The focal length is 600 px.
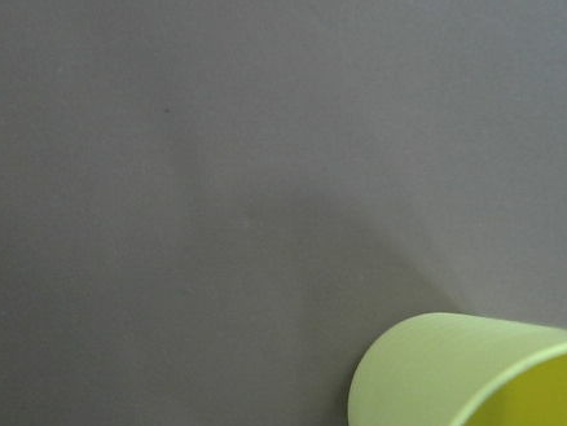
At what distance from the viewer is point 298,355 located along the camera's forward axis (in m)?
0.18

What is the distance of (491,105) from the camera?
0.19 meters

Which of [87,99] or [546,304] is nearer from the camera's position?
[87,99]

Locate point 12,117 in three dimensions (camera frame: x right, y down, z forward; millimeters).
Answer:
(-76, -27, 173)

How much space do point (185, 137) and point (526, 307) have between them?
0.12 metres

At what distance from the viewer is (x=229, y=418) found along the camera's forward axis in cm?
18.3

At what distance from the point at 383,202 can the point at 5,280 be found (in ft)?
0.37

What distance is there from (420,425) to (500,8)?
139mm

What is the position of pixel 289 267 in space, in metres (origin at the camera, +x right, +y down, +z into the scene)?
(0.002, 0.017, 0.184)

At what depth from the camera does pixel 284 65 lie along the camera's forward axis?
7.20 inches

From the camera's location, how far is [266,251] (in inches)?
7.21

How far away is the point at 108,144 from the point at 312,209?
0.206 feet

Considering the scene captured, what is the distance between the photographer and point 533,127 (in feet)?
0.64

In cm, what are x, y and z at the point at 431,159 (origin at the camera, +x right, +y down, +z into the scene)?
(4.7, -1.7, 18.9)

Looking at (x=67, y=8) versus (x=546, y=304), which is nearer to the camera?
(x=67, y=8)

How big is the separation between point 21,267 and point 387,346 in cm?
10.6

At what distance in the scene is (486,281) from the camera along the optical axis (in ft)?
0.63

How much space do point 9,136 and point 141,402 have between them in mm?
84

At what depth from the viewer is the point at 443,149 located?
0.19m

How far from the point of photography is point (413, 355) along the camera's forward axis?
15.1 cm
